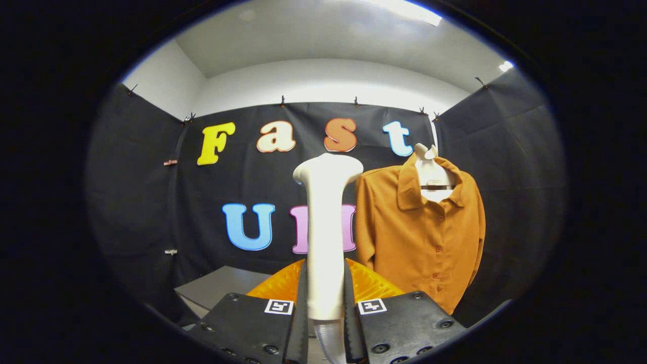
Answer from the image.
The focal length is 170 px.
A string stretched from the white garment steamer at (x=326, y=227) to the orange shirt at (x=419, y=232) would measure 360 millimeters.
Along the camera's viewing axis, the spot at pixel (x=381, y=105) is 1085 millimeters out.
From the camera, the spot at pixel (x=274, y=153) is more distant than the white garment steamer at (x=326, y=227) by 812 millimeters.
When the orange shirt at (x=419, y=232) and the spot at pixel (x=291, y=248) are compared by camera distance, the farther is the spot at pixel (x=291, y=248).
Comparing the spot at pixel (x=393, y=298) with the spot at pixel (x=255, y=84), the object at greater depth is the spot at pixel (x=255, y=84).
